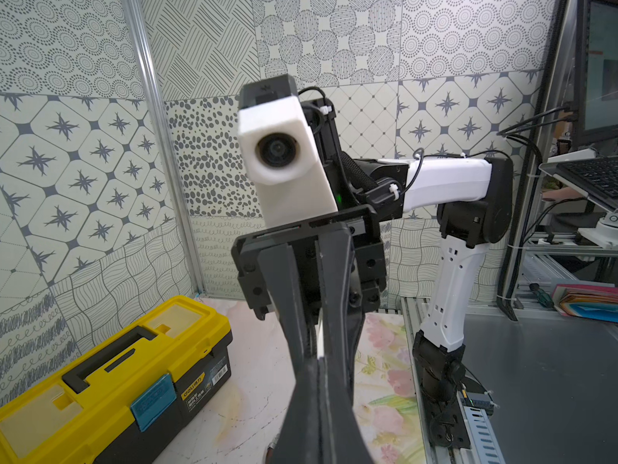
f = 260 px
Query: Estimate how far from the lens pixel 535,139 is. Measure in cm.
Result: Approximately 59.6 cm.
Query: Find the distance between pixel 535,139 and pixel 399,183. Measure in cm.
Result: Approximately 57.1 cm.
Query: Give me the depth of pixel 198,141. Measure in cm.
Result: Approximately 81.5 cm.
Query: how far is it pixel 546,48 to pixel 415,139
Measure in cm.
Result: Approximately 31.4 cm.
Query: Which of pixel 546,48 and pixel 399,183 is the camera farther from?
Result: Pixel 546,48.
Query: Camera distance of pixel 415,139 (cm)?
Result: Approximately 67.2 cm.
